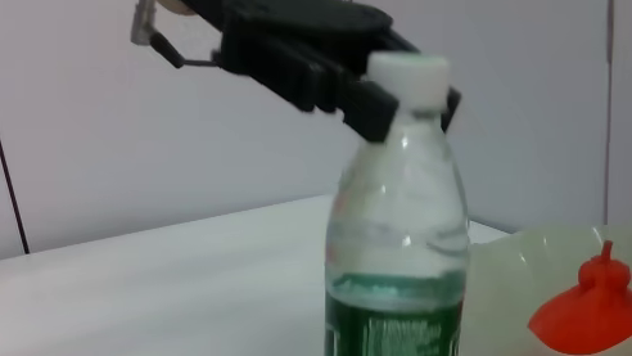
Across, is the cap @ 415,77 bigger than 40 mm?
Nope

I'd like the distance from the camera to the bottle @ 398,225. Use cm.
31.4 cm

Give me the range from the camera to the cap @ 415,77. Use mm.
306 mm

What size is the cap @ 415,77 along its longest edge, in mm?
32 mm

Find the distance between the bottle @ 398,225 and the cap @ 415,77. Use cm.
5.8 cm

